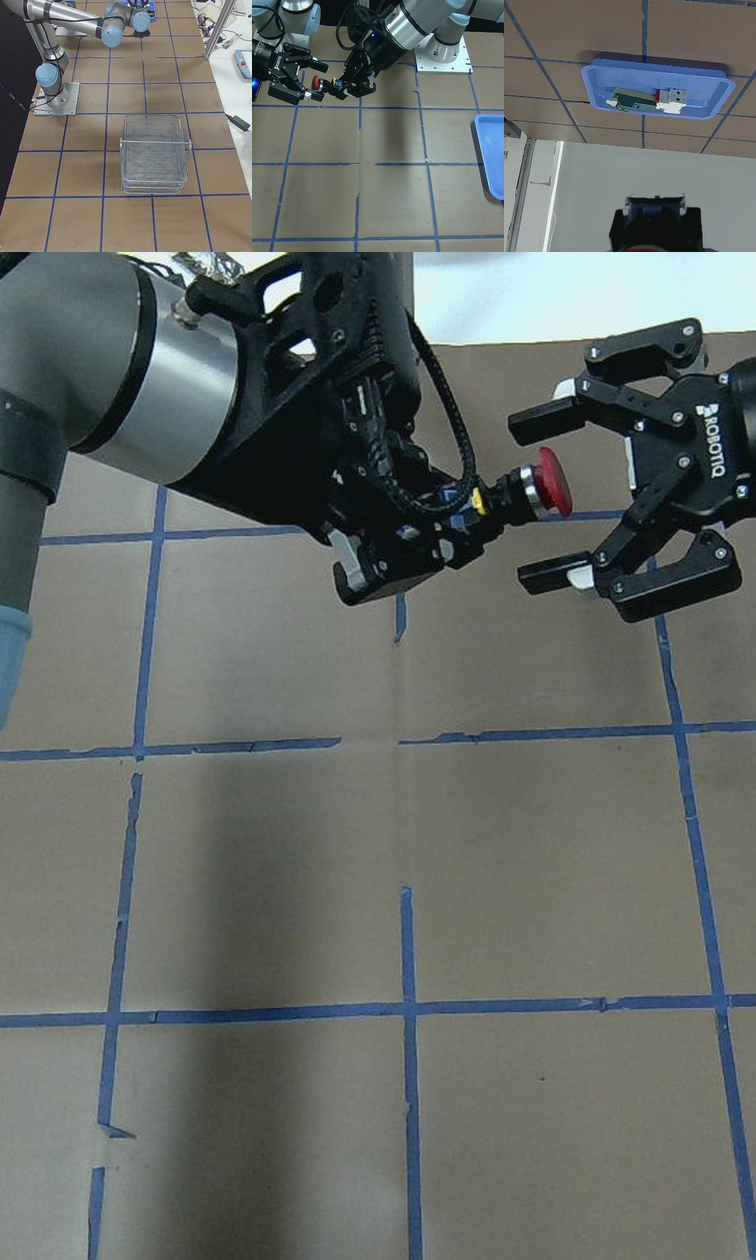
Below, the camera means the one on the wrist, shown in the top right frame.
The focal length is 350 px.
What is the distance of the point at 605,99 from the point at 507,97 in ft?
0.980

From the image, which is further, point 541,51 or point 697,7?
point 541,51

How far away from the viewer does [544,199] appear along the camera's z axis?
256.6cm

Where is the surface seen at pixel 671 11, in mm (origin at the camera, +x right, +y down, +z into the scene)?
(68, -187, 575)

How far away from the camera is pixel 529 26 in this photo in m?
0.668

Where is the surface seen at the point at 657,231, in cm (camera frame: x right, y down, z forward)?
(1.3, 5.1, 16.7)

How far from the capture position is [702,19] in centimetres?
58.7

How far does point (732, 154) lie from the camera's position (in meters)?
1.392

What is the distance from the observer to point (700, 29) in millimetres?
616

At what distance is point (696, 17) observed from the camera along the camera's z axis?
23.01 inches

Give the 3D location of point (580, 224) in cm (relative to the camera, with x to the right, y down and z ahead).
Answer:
(-35.2, 70.3, 249.6)

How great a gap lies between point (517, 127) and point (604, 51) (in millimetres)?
789

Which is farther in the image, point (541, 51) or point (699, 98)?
point (699, 98)

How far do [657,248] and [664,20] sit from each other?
1.630ft

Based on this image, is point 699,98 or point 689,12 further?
point 699,98

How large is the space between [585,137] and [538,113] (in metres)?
0.273

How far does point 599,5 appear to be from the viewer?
1.912 feet

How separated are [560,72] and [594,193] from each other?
5.932 feet

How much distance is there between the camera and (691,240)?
18.9 cm

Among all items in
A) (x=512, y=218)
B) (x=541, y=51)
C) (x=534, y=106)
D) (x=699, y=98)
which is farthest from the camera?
(x=512, y=218)

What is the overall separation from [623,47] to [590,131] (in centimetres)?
61.8

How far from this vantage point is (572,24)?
2.113 feet

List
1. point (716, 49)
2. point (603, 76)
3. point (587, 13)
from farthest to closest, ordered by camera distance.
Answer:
1. point (603, 76)
2. point (716, 49)
3. point (587, 13)
